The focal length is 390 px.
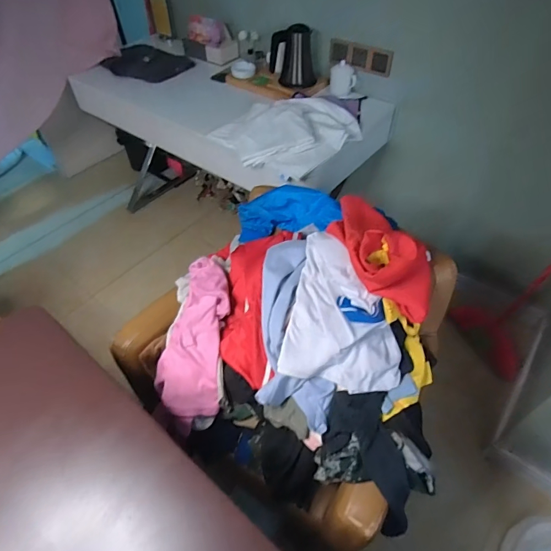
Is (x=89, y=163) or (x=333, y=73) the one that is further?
(x=89, y=163)

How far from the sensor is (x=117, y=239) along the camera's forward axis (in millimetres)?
2102

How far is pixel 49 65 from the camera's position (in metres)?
1.908

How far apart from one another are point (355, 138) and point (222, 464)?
1089mm

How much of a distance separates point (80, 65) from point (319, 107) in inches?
54.58

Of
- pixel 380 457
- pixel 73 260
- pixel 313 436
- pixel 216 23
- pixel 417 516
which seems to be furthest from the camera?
pixel 73 260

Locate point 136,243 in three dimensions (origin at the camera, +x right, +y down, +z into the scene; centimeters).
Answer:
(-74.4, -17.2, 209.6)

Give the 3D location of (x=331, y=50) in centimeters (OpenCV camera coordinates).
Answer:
(21.7, -86.4, 150.3)

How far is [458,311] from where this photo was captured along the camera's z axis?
169.8 centimetres

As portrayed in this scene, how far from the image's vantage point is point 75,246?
2073 millimetres

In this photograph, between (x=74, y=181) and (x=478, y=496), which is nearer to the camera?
(x=478, y=496)

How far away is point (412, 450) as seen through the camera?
716mm

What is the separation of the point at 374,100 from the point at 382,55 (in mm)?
152

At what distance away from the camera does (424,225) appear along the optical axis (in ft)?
5.641

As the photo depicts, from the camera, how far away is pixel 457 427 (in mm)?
1349

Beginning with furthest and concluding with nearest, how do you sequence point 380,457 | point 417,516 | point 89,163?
point 89,163, point 417,516, point 380,457

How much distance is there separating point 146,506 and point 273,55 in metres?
1.485

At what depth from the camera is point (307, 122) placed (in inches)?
53.24

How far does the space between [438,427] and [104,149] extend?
2.248 metres

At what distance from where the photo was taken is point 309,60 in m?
1.488

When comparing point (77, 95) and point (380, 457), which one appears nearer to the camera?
point (380, 457)

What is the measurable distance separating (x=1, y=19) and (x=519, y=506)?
106.59 inches

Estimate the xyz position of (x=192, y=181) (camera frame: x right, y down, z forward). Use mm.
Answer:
(-510, -578, 2410)
